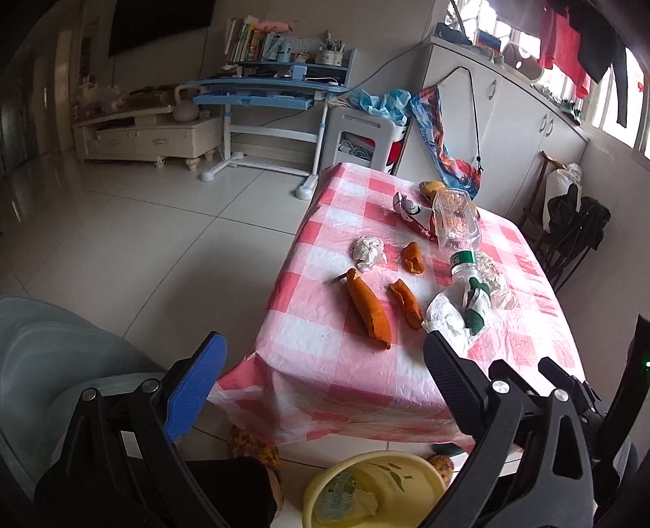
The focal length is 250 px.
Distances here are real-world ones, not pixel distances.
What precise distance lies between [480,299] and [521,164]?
1409mm

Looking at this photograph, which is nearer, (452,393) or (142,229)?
(452,393)

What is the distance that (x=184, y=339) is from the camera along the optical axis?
0.606 meters

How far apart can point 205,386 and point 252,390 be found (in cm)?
17.3

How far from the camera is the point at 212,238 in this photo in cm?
92.9

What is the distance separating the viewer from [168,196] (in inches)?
43.31

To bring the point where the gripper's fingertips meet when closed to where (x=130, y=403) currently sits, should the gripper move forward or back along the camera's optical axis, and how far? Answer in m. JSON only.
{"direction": "back", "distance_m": 0.078}

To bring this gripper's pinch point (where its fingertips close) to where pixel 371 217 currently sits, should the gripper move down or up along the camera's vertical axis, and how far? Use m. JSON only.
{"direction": "up", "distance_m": 0.109}

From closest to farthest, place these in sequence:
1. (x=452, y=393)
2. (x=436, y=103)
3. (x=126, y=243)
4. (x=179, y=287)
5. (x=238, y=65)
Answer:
(x=452, y=393)
(x=179, y=287)
(x=126, y=243)
(x=436, y=103)
(x=238, y=65)

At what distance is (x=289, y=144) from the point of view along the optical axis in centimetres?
147.8

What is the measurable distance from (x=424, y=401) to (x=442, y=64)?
4.487 ft

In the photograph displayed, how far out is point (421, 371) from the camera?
8.22 inches

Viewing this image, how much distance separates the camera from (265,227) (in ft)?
3.401

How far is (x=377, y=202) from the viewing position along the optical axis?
0.438m

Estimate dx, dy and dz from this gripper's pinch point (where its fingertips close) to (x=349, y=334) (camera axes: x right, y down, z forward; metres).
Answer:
(0.025, 0.031, 0.099)

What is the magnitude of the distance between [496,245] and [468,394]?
482 mm

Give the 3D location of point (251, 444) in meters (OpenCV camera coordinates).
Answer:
(-0.144, 0.363, 0.393)

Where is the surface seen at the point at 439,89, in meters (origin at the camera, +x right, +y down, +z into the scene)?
(0.577, -0.865, 0.920)

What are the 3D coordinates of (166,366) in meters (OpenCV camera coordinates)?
(-0.419, 0.275, 0.531)

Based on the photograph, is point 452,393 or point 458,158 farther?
point 458,158

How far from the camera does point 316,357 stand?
0.204 metres

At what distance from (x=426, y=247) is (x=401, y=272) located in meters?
0.090

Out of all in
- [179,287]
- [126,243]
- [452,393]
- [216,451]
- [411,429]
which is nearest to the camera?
[452,393]

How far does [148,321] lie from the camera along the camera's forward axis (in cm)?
61.2

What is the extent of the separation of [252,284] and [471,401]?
79.5 cm

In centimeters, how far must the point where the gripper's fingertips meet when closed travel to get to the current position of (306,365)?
8.5

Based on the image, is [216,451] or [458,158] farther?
[458,158]
